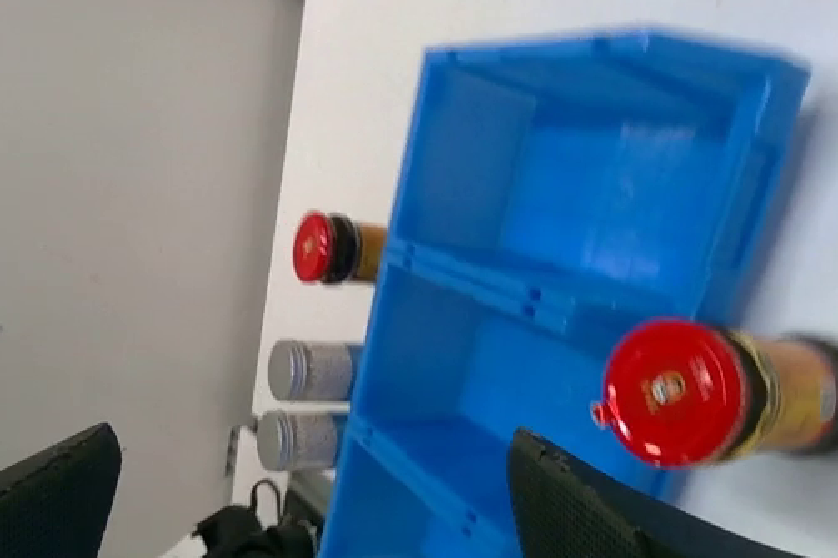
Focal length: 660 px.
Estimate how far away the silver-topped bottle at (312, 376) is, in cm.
61.4
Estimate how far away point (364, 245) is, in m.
0.595
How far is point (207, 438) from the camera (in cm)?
109.8
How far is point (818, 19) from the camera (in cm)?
36.2
